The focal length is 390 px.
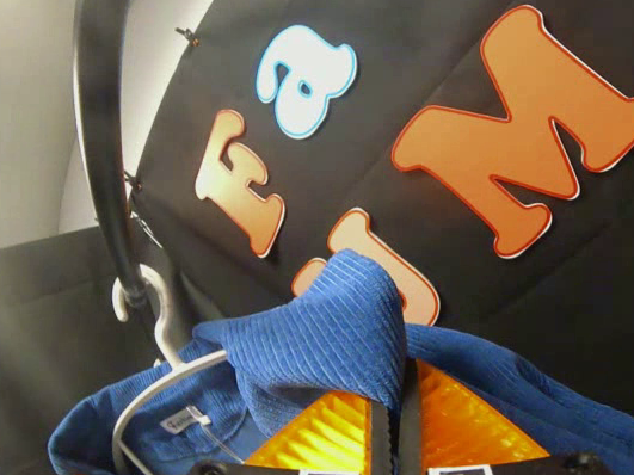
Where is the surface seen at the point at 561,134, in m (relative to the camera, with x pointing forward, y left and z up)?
(0.479, -0.371, 0.175)

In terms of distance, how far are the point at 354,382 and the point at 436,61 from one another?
601 mm

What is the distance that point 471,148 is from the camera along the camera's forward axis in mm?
566

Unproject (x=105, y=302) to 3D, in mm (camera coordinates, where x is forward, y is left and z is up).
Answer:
(966, 611, -222)

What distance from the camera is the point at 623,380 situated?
0.556 m

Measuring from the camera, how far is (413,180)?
63.9 centimetres

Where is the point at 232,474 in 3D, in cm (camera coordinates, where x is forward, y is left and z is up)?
(7.3, 2.3, -6.4)

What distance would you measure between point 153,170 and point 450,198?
2.804ft

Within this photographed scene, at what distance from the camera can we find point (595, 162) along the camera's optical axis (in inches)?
18.18

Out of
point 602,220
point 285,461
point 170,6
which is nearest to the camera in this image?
point 285,461

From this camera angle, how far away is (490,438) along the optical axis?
0.280ft

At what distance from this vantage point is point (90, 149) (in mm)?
136

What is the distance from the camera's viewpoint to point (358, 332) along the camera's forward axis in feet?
0.449

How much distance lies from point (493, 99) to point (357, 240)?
0.383 metres

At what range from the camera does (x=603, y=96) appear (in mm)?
417

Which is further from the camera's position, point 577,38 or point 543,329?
point 543,329

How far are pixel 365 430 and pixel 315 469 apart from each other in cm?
2.3

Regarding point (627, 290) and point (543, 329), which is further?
point (543, 329)

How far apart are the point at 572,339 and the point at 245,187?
77.6 cm

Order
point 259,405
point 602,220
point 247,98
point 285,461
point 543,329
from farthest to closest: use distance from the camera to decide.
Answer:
point 247,98 → point 543,329 → point 602,220 → point 259,405 → point 285,461

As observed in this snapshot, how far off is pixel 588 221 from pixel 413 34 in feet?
1.537

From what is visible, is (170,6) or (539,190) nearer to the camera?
(539,190)

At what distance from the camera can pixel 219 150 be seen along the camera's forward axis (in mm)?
880
